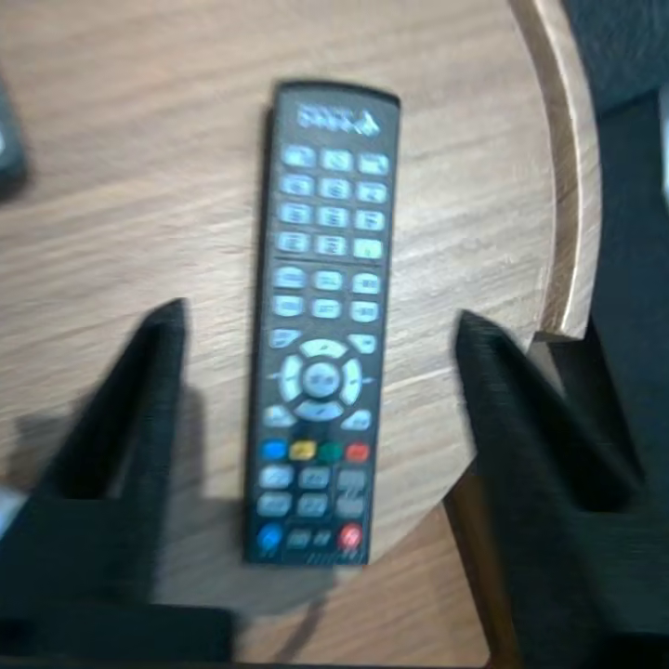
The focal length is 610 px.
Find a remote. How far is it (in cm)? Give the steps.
Position in the image: (292, 360)
Endpoints: (304, 564), (336, 82)
Span in pixels = √((336 - 304)² + (564 - 82)²) = 483 px
Physical span ≈ 20.0 cm
Depth = focal length · physical span / span in pixels = 610 · 20.0 / 483 = 25.3 cm
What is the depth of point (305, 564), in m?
0.25
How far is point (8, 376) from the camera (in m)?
0.25
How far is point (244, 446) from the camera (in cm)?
26.2
